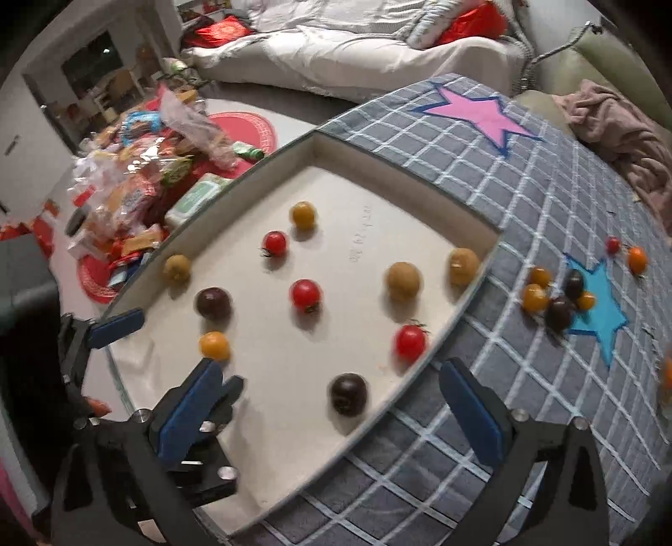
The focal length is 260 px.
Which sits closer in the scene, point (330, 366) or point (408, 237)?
point (330, 366)

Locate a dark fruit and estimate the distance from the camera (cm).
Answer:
(347, 394), 14.1 cm

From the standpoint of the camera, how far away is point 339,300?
183mm

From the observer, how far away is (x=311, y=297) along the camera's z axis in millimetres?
168

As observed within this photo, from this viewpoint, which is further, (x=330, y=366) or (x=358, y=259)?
(x=358, y=259)

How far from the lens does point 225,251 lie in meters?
0.213

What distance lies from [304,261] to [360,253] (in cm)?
4.4

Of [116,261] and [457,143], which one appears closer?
[457,143]

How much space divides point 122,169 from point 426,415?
2.355 ft

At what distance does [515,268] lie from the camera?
0.595 ft

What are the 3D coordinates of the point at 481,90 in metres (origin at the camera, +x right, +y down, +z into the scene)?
(0.300, -0.390, 0.331)

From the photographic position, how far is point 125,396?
13.8cm

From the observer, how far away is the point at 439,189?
7.16 inches

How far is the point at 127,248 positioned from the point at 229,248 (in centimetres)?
37.9

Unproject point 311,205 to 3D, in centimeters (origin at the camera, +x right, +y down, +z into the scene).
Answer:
(-1.4, -6.6, 20.2)

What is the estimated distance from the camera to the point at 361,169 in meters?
0.221

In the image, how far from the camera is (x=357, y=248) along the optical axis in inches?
7.88

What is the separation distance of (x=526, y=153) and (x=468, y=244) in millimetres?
228

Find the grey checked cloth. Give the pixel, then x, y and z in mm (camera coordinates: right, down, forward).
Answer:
(525, 202), at (212, -92, 209)
